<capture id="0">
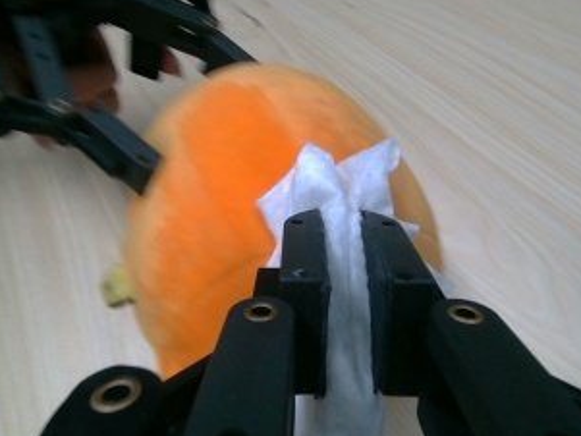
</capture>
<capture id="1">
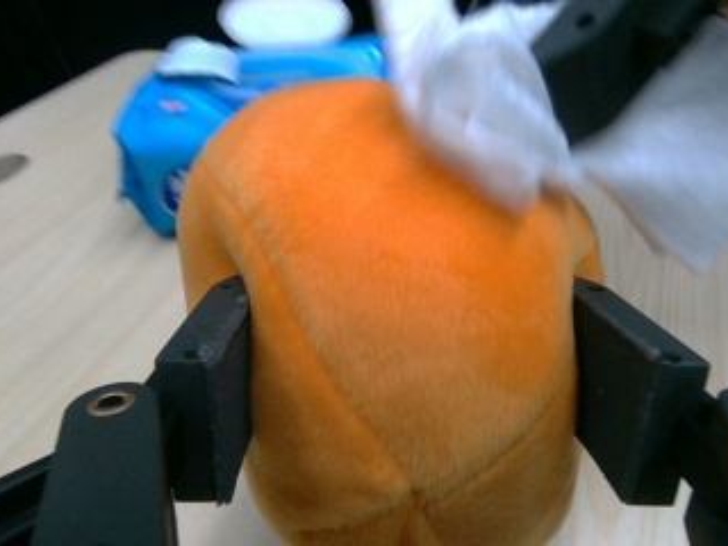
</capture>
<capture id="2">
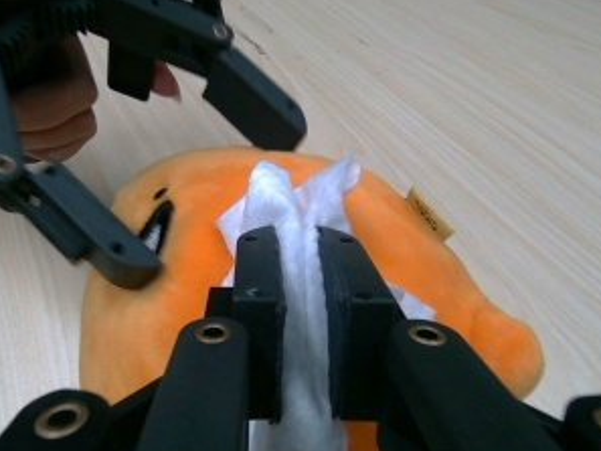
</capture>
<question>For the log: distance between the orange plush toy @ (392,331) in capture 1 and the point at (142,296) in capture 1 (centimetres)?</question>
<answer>around 22.5 cm</answer>
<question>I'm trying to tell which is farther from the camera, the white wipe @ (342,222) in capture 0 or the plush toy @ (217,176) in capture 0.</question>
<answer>the plush toy</answer>
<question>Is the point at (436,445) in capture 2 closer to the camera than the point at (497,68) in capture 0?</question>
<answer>yes</answer>
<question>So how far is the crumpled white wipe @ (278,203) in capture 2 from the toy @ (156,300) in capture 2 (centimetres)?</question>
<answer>around 3.7 cm</answer>
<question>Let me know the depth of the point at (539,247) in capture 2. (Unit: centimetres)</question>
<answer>around 24.6 cm</answer>
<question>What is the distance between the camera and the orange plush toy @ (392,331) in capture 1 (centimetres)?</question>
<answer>around 6.9 cm</answer>
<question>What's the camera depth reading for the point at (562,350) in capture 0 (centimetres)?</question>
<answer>around 17.8 cm</answer>
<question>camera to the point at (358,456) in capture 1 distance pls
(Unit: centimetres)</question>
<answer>around 7.0 cm</answer>
